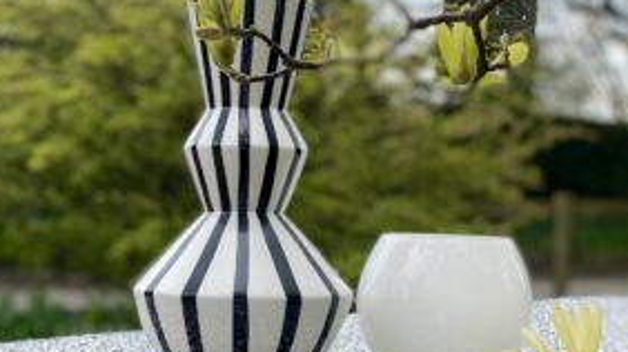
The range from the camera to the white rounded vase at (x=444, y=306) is 1.4 m.
